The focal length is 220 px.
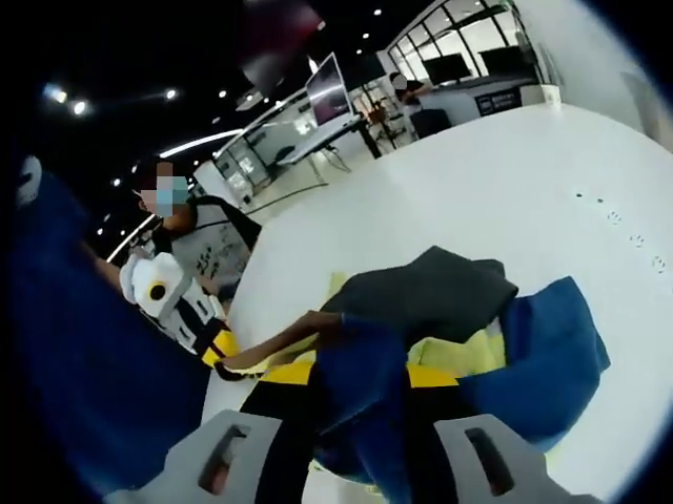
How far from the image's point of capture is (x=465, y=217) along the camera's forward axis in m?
0.25

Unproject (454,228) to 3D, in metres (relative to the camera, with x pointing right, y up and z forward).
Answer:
(0.125, 0.042, 0.245)

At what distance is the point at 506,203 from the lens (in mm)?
226

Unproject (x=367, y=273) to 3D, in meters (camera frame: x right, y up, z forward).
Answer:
(0.017, -0.010, 0.220)

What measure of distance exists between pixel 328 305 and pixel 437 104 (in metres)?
2.61

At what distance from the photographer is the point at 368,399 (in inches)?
3.34

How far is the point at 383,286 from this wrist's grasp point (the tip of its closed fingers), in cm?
8.2

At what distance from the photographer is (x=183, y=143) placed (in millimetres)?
3577

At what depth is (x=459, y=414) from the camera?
6.2cm

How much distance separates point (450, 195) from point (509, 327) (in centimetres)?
22.2

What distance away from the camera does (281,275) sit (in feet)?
1.22

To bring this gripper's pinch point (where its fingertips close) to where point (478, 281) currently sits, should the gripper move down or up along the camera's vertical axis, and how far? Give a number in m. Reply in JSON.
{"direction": "up", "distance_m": 0.041}

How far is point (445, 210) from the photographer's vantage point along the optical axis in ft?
0.91

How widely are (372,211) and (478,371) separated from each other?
306 millimetres

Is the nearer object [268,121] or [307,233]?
[307,233]

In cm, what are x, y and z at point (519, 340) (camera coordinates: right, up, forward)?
(12.1, -5.5, 11.9)

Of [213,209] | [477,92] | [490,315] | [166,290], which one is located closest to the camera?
[490,315]

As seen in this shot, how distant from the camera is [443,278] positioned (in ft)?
0.60

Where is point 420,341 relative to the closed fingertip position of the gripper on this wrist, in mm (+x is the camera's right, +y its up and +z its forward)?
(39, -1, 21)

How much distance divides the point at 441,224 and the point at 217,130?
6.32 metres

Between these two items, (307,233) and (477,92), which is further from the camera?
(477,92)

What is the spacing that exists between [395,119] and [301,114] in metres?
2.78

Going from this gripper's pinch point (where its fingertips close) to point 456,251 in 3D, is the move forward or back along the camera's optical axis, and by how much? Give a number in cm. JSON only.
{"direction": "forward", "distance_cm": 9.2}

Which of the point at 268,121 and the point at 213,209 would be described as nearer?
the point at 213,209

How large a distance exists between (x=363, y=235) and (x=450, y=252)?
15.2cm

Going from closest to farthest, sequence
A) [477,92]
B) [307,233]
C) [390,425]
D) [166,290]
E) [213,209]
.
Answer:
[390,425], [166,290], [307,233], [213,209], [477,92]

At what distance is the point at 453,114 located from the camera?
5.669ft
